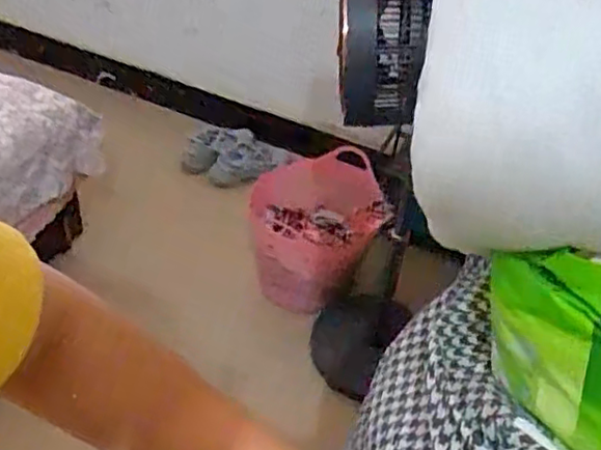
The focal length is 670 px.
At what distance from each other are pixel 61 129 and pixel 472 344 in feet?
3.458

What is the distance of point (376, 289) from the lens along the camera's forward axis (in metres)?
1.715

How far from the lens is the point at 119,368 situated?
44.4 centimetres

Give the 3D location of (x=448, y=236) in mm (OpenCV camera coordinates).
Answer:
(157, 13, 705)

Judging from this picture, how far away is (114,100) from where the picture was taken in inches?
89.16

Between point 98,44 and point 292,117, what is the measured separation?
0.754 meters

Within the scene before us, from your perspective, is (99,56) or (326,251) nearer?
(326,251)

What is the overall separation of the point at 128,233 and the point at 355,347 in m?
0.935

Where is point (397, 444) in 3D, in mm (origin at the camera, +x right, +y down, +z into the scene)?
(108, 246, 749)

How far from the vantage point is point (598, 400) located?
595mm

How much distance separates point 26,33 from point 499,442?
221.4 cm

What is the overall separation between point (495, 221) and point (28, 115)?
1127 millimetres

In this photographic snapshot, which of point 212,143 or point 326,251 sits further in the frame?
point 212,143

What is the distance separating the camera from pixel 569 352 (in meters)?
0.611

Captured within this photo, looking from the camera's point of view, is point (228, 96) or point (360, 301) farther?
point (228, 96)

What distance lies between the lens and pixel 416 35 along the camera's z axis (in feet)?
3.452

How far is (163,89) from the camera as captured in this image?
229.6 cm

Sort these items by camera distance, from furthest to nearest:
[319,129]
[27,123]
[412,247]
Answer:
[319,129] → [412,247] → [27,123]

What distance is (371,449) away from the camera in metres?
0.775

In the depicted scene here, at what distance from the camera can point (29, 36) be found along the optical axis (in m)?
2.361

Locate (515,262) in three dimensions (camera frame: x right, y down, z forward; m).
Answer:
(0.207, 0.037, 0.644)

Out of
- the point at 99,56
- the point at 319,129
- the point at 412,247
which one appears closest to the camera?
the point at 412,247

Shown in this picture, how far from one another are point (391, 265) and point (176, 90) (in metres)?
1.028
